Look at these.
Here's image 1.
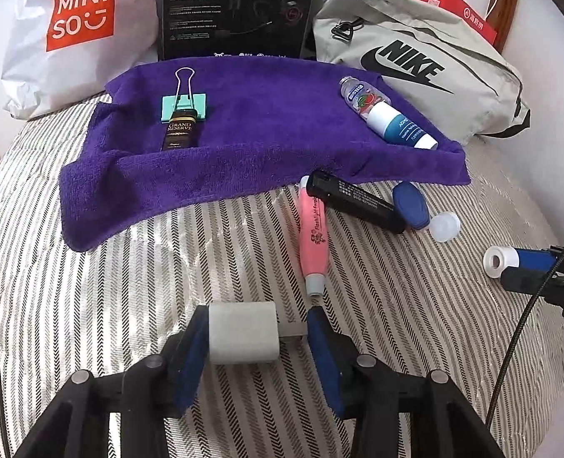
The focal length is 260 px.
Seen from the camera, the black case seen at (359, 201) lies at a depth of 16.7 cm.
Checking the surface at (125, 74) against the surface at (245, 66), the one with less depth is the surface at (125, 74).
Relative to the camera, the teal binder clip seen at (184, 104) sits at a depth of 20.3 cm.
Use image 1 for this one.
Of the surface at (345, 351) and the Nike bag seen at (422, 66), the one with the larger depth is the Nike bag seen at (422, 66).
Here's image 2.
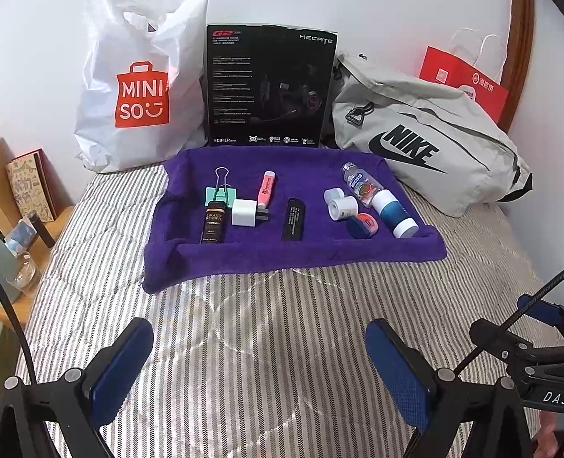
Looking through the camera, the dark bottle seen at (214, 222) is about 30.0 cm away.
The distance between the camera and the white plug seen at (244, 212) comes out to 30.1 cm.
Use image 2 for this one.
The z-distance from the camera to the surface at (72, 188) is 53.1 cm.
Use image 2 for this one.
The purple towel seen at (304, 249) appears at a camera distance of 26.5 cm.
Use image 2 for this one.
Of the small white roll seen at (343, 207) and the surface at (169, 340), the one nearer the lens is the surface at (169, 340).
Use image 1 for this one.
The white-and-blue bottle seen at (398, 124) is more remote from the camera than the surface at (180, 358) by 15.2 cm.
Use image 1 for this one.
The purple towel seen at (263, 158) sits 15.2 cm from the camera.
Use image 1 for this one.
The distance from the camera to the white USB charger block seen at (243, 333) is 9.5 cm.
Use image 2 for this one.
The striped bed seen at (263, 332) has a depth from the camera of 22.9 cm.
